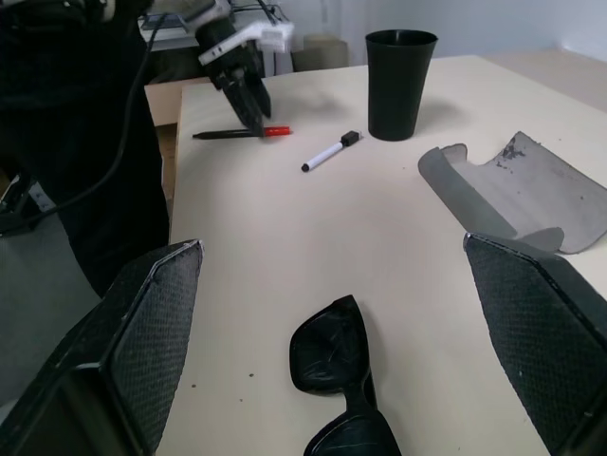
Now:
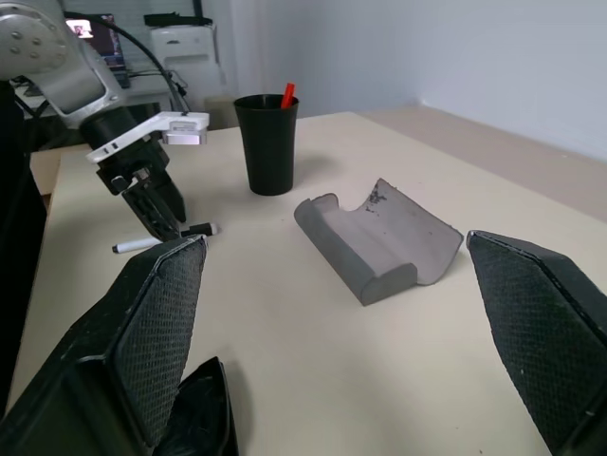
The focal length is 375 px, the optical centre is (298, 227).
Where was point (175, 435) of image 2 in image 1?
[312, 361]
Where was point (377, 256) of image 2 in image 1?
[513, 215]
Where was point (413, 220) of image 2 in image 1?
[557, 181]
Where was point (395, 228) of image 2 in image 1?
[533, 188]
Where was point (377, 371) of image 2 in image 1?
hidden
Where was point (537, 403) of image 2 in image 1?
on the gripper
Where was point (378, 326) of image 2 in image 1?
hidden
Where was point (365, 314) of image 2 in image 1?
hidden
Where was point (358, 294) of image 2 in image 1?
hidden
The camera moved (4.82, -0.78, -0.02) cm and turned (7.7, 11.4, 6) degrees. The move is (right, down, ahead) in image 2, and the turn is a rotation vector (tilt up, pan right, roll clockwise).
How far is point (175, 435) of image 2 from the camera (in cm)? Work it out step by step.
Match in image 1: (312, 361)
Lens distortion: small
With the camera's turn undone = (312, 361) rotated by (-7.7, -11.4, -6) degrees = (253, 424)
Shift in x = 253 - 175 = 78 px
Pixels from centre = 253 - 298 = -45 px
Depth = (focal length * move right - pixels from centre * move ahead) / shift = (375 * 4.82 - (-45) * (-0.02)) / 78 = (1807.5 - 0.9) / 78 = 1806.6 / 78 = 23.2 cm
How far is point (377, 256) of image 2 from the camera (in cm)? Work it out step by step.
Match in image 1: (513, 215)
Lens distortion: small
With the camera's turn undone = (513, 215) rotated by (-7.7, -11.4, -6) degrees = (424, 248)
Shift in x = 424 - 377 = 47 px
Pixels from centre = 424 - 298 = 126 px
Depth = (focal length * move right - pixels from centre * move ahead) / shift = (375 * 4.82 - 126 * (-0.02)) / 47 = (1807.5 - (-2.52)) / 47 = 1810.02 / 47 = 38.5 cm
